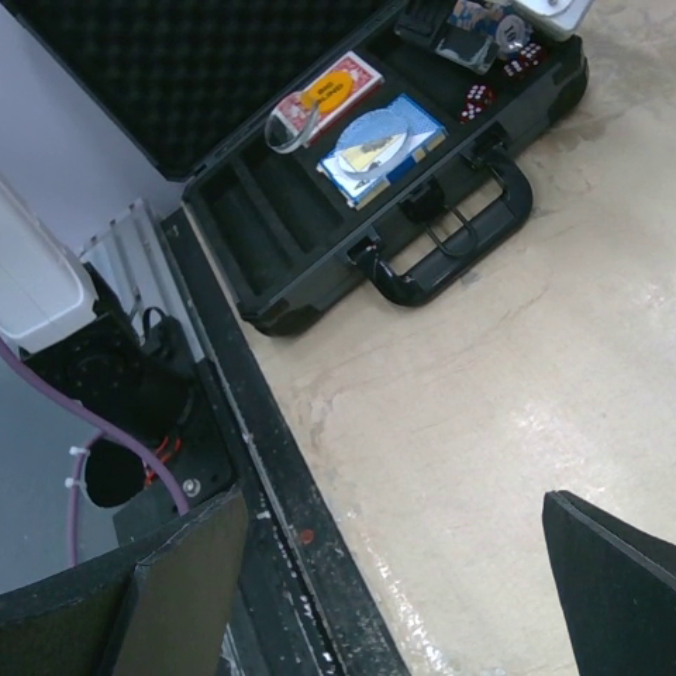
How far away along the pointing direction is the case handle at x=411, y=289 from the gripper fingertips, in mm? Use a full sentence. Along where the gripper points, the separation between its tips and the case handle at x=411, y=289 is 284 mm.
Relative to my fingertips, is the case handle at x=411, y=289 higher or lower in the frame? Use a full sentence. The case handle at x=411, y=289 is higher in the frame.
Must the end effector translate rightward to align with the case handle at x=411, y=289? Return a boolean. True
